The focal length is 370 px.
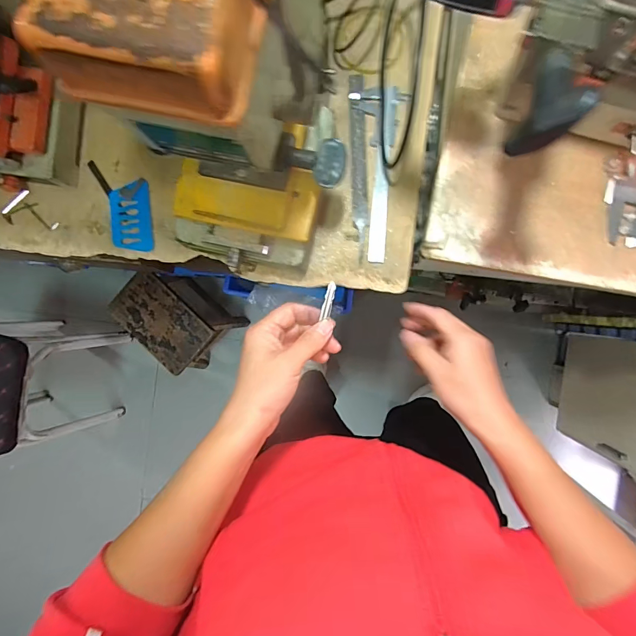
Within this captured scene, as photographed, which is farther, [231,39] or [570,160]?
[570,160]

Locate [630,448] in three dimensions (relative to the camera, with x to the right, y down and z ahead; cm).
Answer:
(67.7, 28.2, 80.5)

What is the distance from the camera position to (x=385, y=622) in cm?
17.5

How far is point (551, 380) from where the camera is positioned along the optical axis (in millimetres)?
1179

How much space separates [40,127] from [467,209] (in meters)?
0.525

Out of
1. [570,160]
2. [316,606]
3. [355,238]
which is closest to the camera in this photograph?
[316,606]

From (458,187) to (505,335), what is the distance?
936 millimetres

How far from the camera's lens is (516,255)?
0.345 meters

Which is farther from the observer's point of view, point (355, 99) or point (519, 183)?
point (355, 99)

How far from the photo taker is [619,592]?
0.821ft

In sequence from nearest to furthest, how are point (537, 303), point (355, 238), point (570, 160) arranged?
1. point (570, 160)
2. point (355, 238)
3. point (537, 303)

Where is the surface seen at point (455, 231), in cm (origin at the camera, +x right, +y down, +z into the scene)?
(13.0, -8.2, 35.2)

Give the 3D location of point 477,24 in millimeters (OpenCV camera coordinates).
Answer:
(147, -272, 344)

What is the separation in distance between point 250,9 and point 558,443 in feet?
4.408

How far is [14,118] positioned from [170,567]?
1.766ft

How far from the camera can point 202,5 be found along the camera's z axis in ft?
0.605

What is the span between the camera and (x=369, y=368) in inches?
47.94

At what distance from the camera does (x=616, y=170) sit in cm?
33.4

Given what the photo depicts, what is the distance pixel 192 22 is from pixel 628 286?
0.397 metres

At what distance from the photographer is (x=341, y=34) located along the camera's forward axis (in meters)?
0.497

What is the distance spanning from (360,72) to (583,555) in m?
0.562

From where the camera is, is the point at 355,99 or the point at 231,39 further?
the point at 355,99

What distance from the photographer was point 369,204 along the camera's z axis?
490mm
